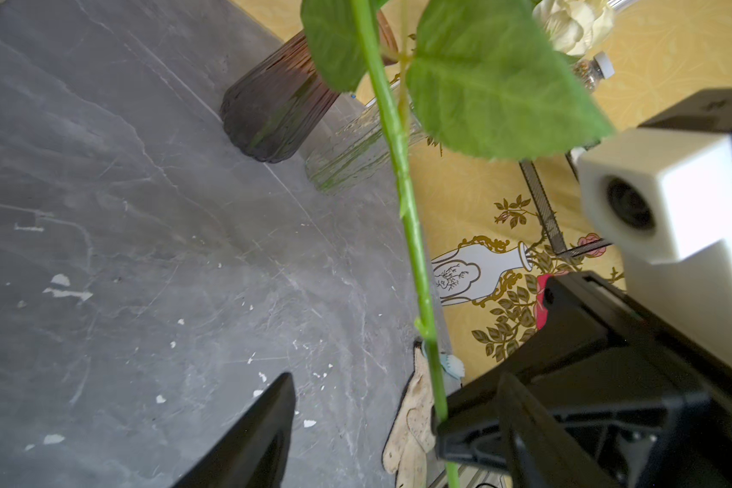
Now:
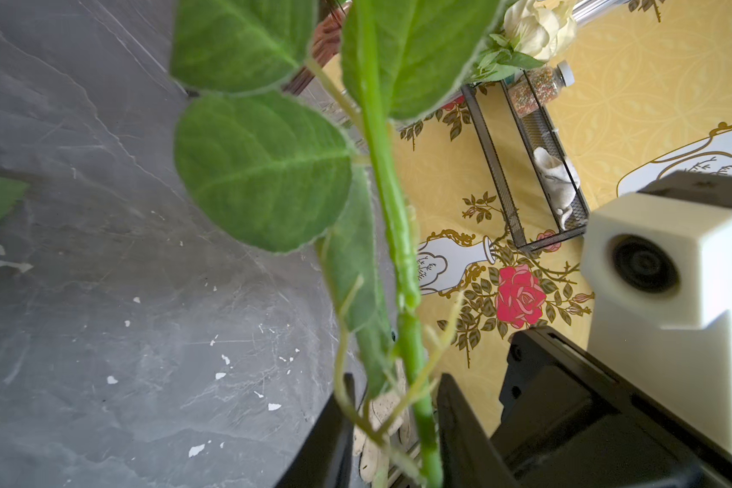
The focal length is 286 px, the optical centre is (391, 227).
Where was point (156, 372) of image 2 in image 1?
[199, 390]
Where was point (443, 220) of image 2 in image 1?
[474, 226]
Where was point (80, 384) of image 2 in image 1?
[133, 403]
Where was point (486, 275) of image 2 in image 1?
[522, 283]
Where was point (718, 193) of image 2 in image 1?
moved
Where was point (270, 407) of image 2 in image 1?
[305, 423]
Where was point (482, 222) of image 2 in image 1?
[516, 227]
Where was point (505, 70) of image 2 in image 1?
hidden
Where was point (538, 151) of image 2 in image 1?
[576, 151]
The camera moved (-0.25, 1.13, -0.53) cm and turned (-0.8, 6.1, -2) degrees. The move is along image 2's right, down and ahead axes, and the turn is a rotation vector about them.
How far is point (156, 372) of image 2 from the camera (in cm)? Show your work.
In image 1: (199, 390)
Lens distortion: small, but non-square pixels can throw off triangulation
Depth by eye ~ 23.3 cm
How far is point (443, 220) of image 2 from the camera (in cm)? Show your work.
In image 1: (474, 226)
Lens distortion: small
Without the rotation = (474, 226) rotated by (0.8, -6.1, 2) degrees = (442, 224)
Parallax in y = 224 - 220 = 4 px, too small to triangulate
Depth by eye ~ 75.5 cm
